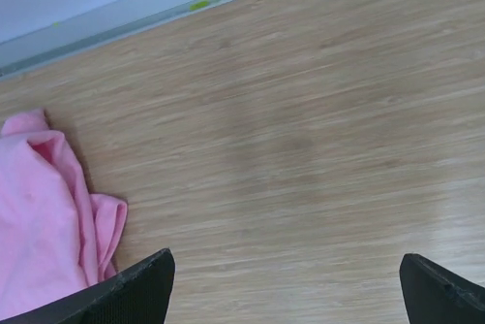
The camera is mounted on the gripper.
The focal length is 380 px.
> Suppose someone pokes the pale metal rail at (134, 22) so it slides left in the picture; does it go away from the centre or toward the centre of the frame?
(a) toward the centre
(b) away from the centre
(b) away from the centre
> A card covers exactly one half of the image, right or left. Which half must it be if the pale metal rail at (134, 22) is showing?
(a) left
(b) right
(b) right
